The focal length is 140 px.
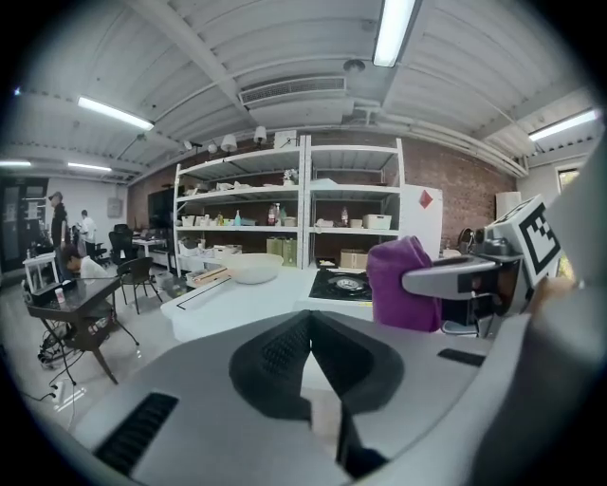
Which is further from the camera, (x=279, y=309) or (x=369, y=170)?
(x=369, y=170)

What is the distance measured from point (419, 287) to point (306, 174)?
1453 millimetres

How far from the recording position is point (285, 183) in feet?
4.812

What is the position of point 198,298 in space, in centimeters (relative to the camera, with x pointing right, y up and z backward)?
(-39.4, -20.2, -43.3)

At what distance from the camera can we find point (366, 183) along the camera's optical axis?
187.4cm

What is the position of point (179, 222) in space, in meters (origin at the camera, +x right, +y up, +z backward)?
(-1.921, 0.314, -1.748)

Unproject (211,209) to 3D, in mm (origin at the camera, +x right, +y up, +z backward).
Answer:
(-1733, 617, -2290)

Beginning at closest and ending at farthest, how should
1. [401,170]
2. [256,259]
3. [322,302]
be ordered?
[322,302]
[256,259]
[401,170]

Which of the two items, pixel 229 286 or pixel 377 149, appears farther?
pixel 377 149

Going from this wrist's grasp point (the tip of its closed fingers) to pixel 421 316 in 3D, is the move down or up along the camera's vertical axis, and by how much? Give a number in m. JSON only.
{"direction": "down", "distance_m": 0.034}

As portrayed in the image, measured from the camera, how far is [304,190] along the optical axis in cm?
139.0

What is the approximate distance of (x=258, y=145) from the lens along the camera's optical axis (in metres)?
1.512

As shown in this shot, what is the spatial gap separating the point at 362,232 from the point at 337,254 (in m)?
0.762

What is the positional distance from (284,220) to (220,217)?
85.0 cm

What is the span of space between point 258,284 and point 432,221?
1757mm

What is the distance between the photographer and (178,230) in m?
1.732

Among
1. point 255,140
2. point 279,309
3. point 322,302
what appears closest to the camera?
point 322,302

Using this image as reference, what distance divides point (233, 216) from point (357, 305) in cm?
242.5

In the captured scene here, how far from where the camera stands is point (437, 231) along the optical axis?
49.59 inches

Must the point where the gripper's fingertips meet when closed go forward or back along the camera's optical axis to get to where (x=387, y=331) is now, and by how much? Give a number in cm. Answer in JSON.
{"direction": "back", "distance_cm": 4.5}

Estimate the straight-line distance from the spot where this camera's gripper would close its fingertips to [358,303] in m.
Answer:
0.253

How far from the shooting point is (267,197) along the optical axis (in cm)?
200.1

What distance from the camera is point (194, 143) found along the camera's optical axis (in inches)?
62.72

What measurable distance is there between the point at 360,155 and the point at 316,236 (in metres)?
1.207

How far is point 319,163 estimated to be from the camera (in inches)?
68.15

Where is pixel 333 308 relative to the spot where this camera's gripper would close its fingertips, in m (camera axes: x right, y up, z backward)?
(0.054, -0.098, -0.206)
